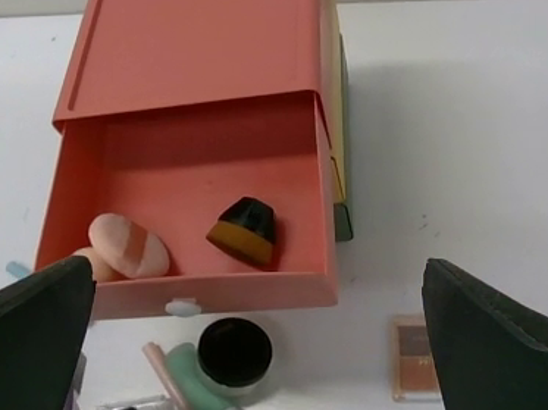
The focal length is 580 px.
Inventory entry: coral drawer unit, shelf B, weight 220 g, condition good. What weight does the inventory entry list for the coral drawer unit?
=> 220 g
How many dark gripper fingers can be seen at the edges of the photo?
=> Two fingers
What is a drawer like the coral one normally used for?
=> It is used for storing small items.
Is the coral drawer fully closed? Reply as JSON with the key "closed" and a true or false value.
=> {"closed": false}
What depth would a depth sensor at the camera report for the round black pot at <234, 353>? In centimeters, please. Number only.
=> 47.5
